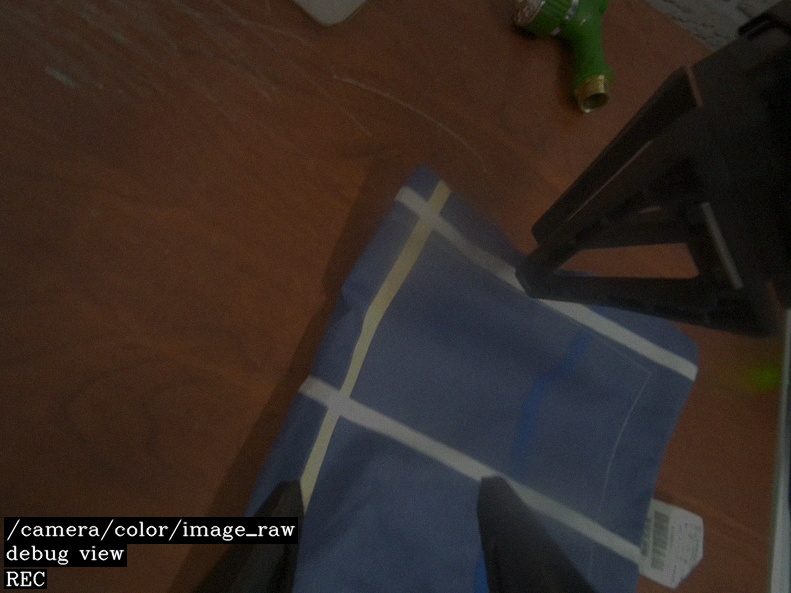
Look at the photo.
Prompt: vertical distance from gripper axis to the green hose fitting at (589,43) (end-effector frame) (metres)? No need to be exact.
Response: 0.13 m up

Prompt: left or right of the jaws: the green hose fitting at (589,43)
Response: Right

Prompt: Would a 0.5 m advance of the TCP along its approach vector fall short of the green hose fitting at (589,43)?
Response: No

